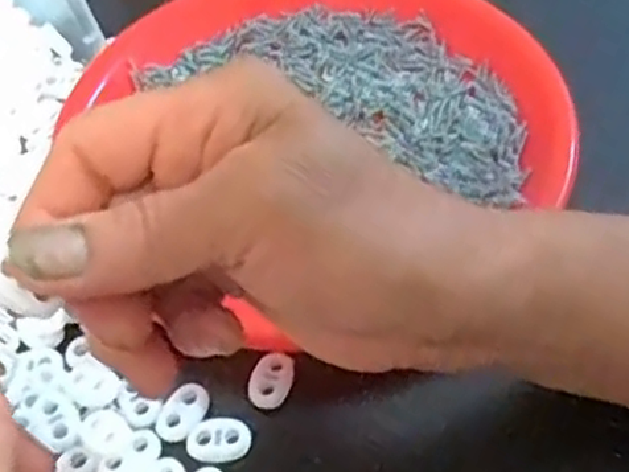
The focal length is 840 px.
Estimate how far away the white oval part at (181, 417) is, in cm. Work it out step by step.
Opposite edges: (204, 388), (159, 437)
True span ≈ 2.5 cm
Span in pixels = √((204 - 159)² + (437 - 388)²) = 67 px
Distance = focal length · true span / span in pixels = 840 · 2.5 / 67 = 31.3 cm
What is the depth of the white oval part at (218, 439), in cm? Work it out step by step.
Opposite edges: (185, 442), (251, 442)
True span ≈ 2.4 cm
Span in pixels = 251 - 185 = 66 px
Distance = focal length · true span / span in pixels = 840 · 2.4 / 66 = 30.5 cm
